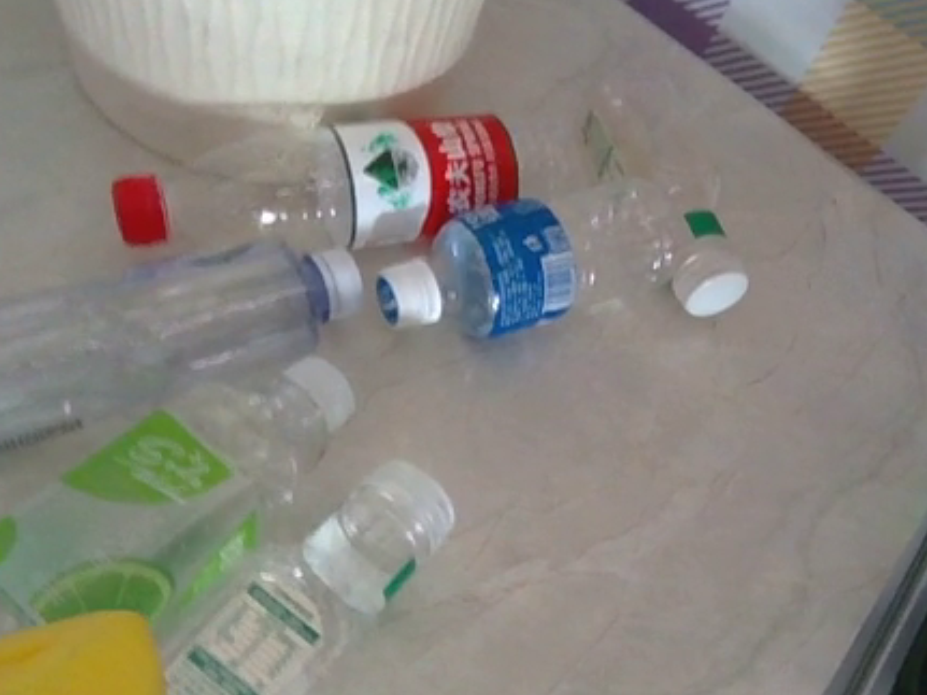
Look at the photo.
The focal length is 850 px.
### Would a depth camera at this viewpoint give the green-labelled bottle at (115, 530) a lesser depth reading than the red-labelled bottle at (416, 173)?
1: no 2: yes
2

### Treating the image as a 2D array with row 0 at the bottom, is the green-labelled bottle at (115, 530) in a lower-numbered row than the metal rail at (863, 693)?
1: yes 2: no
2

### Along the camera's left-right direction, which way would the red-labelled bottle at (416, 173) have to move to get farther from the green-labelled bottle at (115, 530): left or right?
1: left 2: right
2

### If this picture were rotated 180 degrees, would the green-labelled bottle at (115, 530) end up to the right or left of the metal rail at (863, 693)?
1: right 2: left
1

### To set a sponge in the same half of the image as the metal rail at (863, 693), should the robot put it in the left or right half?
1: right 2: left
1

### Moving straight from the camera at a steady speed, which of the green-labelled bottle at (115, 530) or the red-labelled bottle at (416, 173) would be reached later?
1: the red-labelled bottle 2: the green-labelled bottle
1

